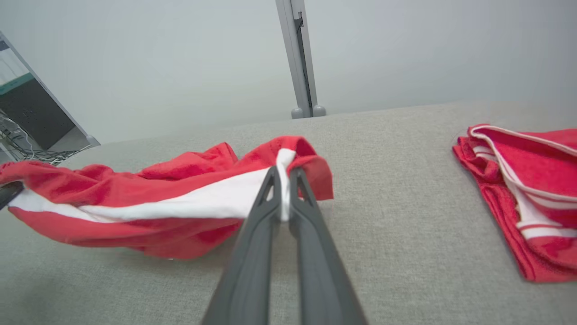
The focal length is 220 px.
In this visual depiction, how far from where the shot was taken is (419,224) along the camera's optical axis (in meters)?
0.20

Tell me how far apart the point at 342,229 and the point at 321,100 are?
1.714ft

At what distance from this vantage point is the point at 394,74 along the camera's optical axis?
584 millimetres

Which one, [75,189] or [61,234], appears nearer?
[61,234]

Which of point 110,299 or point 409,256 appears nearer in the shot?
point 409,256

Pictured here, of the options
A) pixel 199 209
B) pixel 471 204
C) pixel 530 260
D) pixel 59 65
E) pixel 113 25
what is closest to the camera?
pixel 199 209

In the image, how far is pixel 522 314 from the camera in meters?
0.14

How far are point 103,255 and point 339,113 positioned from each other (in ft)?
2.07

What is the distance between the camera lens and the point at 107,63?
71.1 centimetres

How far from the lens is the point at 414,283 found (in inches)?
6.72

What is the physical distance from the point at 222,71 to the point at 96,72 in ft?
1.56

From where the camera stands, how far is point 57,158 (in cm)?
136.6

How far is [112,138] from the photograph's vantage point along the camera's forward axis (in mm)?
952

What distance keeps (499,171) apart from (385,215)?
120 millimetres

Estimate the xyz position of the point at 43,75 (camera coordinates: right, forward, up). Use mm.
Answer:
(-925, 788, 316)

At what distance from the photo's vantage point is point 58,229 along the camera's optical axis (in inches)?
5.75

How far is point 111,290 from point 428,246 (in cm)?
31.5

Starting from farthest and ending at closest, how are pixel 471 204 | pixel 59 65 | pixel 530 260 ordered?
pixel 59 65
pixel 471 204
pixel 530 260

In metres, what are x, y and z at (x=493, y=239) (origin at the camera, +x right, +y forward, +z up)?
(0.177, 0.181, -0.069)

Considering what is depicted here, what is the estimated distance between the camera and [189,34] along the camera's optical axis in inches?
23.88

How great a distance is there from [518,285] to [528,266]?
0.64 inches

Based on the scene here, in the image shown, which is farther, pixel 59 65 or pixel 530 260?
pixel 59 65

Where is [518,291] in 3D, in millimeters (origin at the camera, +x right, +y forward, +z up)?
(171, 151, -98)
